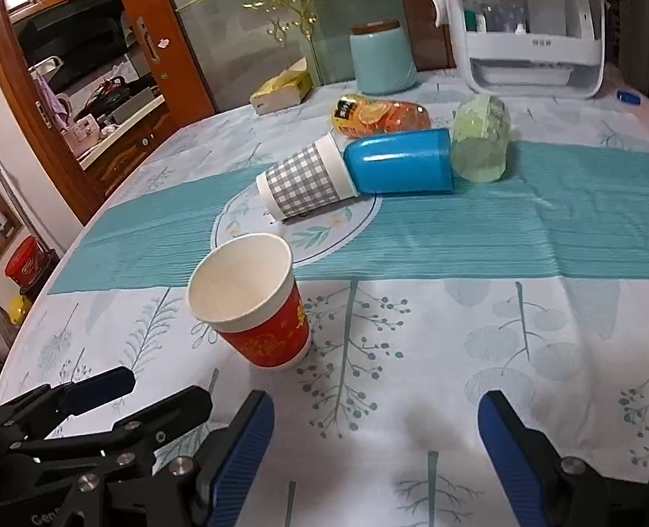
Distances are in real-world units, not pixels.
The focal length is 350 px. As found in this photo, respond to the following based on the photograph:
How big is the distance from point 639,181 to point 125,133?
187.9 centimetres

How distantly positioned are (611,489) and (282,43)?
907mm

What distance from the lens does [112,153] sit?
4.518 feet

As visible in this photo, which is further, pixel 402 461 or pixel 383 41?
pixel 383 41

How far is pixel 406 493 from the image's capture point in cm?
15.7

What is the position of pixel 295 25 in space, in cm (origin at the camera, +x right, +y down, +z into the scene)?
(-8.9, -55.3, 67.4)

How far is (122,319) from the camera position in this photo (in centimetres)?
34.8

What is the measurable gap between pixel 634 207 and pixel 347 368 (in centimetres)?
31.7

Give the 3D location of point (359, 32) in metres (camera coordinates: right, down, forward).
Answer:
(0.044, -0.413, 0.521)

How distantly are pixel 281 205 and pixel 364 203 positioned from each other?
0.272 feet

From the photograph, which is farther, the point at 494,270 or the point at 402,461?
the point at 494,270

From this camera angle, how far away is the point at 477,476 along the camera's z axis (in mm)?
150

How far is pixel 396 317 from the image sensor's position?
9.56 inches

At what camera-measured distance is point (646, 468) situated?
0.352ft

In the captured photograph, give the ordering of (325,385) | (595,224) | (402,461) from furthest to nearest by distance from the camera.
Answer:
(595,224), (325,385), (402,461)

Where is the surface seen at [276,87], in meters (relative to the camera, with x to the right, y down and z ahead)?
(-0.107, -0.361, 0.649)

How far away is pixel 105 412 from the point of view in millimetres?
263

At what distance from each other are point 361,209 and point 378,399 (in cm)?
19.8

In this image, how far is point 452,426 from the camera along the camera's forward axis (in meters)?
0.18

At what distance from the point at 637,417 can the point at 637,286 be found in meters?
0.11

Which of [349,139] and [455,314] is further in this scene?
[349,139]

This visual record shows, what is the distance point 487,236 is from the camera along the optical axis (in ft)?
0.89

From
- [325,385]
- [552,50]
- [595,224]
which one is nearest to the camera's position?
[325,385]
